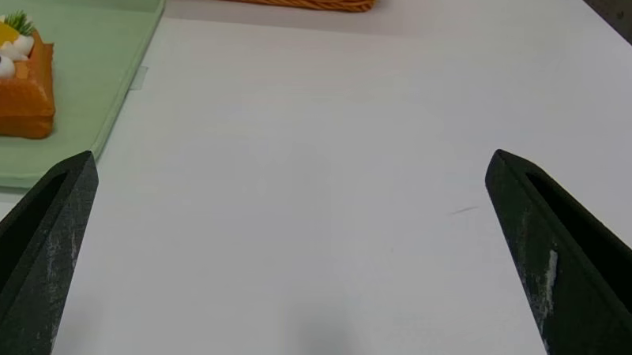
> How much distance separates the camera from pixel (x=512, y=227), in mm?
113
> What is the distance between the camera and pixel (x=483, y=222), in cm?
27.8
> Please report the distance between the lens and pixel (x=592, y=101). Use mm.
391
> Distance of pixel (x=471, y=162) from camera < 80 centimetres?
Yes.
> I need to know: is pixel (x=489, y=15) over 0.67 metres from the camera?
No.
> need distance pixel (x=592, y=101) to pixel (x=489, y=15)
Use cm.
13.9
